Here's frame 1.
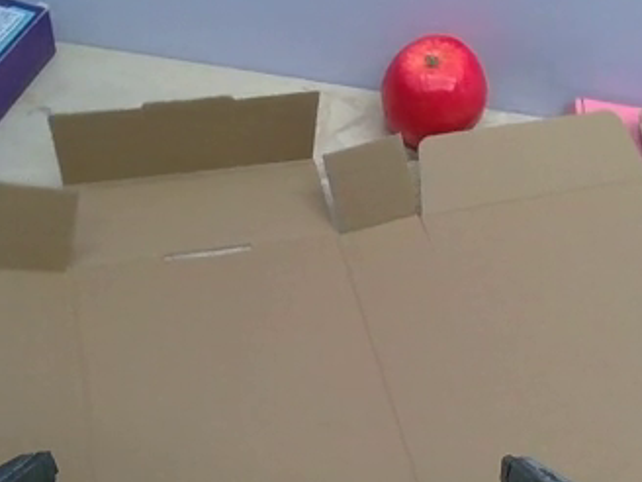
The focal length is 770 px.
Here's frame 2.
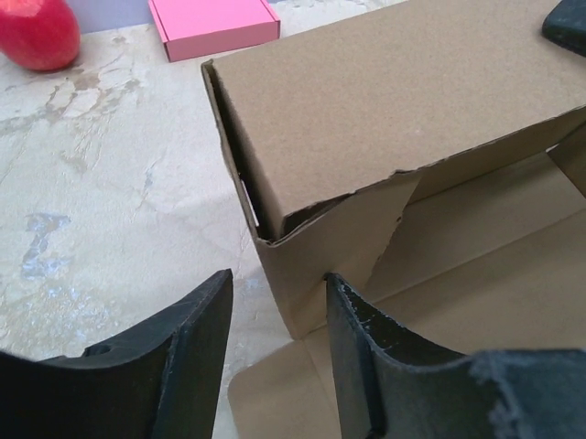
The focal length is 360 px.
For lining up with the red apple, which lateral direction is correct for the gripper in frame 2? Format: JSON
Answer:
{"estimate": "left"}
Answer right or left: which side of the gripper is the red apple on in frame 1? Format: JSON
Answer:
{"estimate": "right"}
